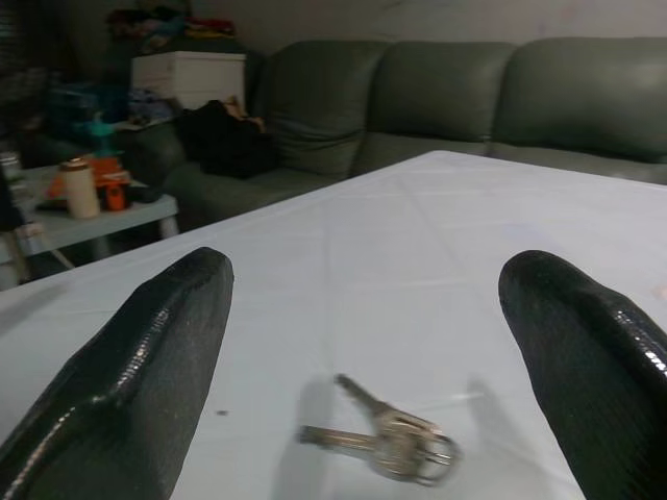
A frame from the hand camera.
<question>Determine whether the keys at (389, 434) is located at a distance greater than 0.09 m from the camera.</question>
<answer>Yes.</answer>
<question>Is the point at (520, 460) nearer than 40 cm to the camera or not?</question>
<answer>Yes.</answer>
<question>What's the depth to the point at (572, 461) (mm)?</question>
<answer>76</answer>
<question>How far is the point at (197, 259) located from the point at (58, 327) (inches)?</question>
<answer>8.9</answer>
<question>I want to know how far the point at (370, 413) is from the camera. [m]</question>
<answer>0.207</answer>
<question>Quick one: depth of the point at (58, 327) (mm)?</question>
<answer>260</answer>
